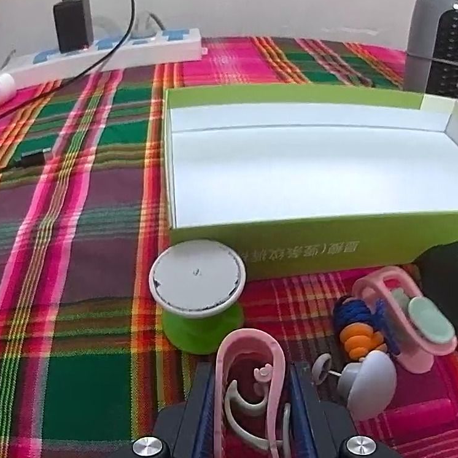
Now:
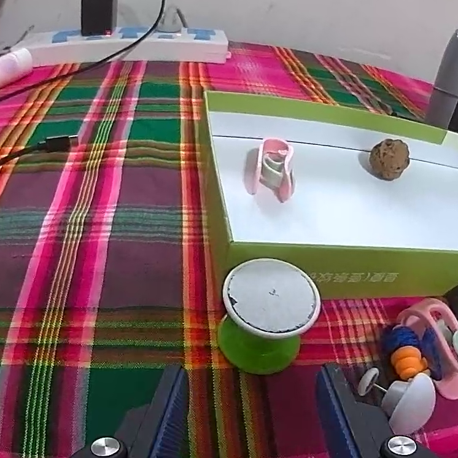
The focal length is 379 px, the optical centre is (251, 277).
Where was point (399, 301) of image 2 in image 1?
[359, 272]
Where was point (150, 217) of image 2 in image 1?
[112, 215]
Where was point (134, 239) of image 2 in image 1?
[96, 237]
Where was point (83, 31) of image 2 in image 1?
[61, 48]
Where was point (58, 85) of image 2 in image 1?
[39, 103]
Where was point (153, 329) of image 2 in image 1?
[106, 318]
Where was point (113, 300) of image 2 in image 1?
[73, 295]
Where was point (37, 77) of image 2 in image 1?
[22, 98]
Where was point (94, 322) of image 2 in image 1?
[55, 315]
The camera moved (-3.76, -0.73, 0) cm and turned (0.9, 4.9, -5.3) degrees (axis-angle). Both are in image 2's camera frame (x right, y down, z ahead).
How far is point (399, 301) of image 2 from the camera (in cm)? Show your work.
Same point in image 1: (359, 272)
Lens distortion: too large to triangulate
Depth by eye ≈ 18.1 cm
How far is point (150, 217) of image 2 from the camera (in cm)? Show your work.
Same point in image 1: (112, 215)
Lens distortion: too large to triangulate
Depth by eye ≈ 19.0 cm
